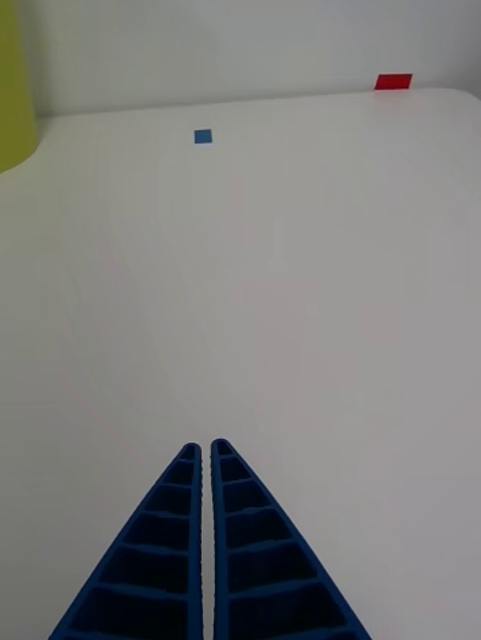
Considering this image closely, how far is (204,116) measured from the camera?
601 millimetres

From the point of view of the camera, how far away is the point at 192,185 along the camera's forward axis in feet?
1.56

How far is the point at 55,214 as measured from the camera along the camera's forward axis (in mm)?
445

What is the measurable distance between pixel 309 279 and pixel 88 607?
0.29 meters

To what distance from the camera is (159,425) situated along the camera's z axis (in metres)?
0.28

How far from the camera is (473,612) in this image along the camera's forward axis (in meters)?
0.20

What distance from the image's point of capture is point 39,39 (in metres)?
0.58

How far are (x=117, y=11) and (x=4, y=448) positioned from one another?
0.51 meters

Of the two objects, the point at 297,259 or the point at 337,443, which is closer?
the point at 337,443

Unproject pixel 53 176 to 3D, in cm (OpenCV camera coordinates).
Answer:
(-18.2, -14.0, 49.8)

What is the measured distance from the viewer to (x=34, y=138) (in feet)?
1.78

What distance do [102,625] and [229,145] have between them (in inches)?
19.67

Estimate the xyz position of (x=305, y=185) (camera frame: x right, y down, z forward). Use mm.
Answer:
(57, -119, 469)

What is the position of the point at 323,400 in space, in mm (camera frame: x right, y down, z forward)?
(43, 43, 286)

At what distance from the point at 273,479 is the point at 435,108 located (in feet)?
1.65

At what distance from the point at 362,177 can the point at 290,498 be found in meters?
0.33

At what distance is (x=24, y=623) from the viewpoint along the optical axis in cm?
20.4

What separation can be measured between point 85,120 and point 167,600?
0.61 metres

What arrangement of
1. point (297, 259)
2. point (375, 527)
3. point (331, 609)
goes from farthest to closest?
1. point (297, 259)
2. point (375, 527)
3. point (331, 609)

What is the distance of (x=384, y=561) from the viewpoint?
0.22 metres

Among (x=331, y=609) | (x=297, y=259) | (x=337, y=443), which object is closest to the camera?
(x=331, y=609)

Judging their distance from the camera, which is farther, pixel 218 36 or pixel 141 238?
pixel 218 36

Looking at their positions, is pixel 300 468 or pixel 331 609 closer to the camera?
pixel 331 609
